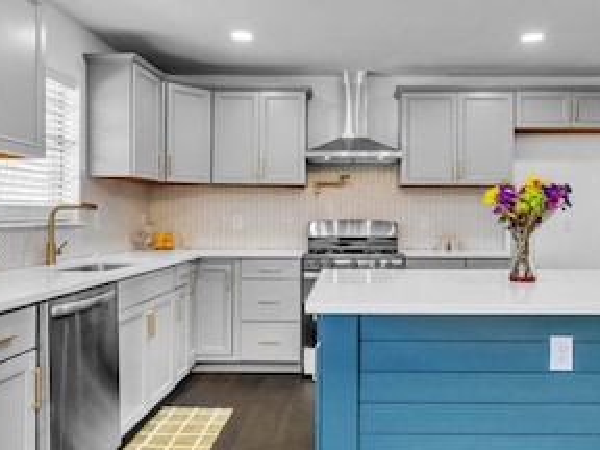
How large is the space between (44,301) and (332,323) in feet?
3.68

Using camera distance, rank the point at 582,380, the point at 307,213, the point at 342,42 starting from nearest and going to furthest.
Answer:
1. the point at 582,380
2. the point at 342,42
3. the point at 307,213

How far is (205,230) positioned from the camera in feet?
17.1

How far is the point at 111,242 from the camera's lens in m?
4.42

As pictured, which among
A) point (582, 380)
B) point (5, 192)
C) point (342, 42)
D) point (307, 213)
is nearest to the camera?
point (582, 380)

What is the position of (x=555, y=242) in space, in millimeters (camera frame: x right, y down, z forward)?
(2322, 156, 5087)

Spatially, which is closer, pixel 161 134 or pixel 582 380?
pixel 582 380

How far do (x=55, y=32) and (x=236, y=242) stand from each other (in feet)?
7.39

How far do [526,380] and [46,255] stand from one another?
8.91 feet

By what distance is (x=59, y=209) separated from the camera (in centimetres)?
338

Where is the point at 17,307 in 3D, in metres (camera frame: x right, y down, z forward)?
(-0.99, 0.29, 2.15)

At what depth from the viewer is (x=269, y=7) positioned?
350 centimetres

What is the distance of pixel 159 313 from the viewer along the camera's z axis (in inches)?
147

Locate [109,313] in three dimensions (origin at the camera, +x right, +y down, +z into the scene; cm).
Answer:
(-90, 42, 285)

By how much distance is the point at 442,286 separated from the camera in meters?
2.59

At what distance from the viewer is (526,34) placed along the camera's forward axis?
3869 mm

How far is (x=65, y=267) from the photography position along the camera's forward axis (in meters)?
3.41

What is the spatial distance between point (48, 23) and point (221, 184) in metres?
1.84

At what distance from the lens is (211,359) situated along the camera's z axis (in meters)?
4.62

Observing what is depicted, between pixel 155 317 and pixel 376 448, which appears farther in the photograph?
pixel 155 317

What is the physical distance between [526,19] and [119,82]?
9.08 feet

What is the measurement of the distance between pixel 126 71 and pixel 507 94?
9.94 ft

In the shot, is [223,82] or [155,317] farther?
[223,82]
